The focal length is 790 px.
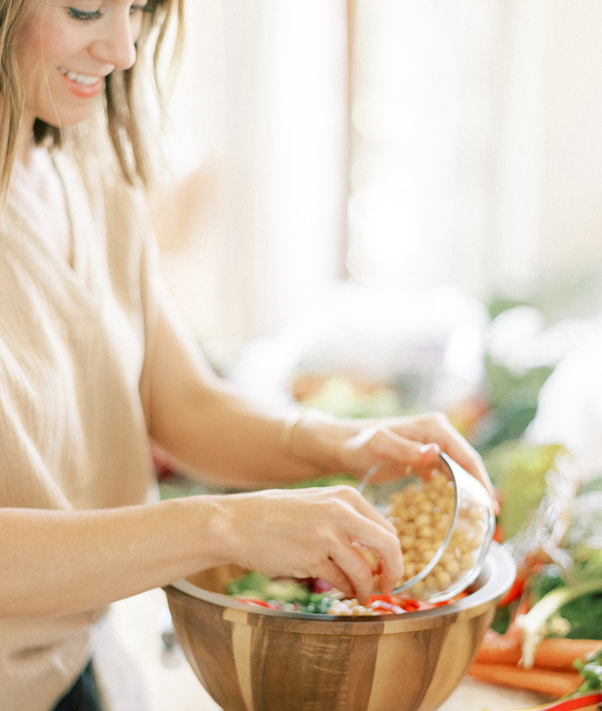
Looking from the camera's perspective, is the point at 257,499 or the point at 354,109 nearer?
the point at 257,499

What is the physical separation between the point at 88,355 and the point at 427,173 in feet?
8.47

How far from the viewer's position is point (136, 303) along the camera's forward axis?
1054 millimetres

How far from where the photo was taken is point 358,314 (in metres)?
2.31

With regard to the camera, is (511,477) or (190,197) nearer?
(511,477)

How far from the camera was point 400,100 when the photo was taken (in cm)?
337

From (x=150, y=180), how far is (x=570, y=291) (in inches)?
69.0

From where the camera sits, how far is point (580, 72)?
2.83 metres

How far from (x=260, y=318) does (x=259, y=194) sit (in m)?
0.51

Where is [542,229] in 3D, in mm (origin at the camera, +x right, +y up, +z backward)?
(928, 483, -3021)

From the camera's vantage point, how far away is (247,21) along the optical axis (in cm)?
306

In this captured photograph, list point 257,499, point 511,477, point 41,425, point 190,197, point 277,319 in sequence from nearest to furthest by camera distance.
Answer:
point 257,499, point 41,425, point 511,477, point 190,197, point 277,319

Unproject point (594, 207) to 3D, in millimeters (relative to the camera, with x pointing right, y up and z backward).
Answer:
(1087, 548, -2910)

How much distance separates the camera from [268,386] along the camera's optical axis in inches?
78.2

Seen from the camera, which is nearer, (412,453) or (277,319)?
(412,453)

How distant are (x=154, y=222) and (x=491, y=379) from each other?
1.36 meters

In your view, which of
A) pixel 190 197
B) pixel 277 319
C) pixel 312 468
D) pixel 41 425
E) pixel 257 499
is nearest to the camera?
pixel 257 499

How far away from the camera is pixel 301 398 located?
6.63 ft

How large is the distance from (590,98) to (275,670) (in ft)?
8.85

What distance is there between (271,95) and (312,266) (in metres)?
0.72

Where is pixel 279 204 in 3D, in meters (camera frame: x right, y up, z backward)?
(-0.09, 0.62, -3.20)

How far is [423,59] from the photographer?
3.19m

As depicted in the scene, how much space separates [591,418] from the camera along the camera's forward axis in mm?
1610
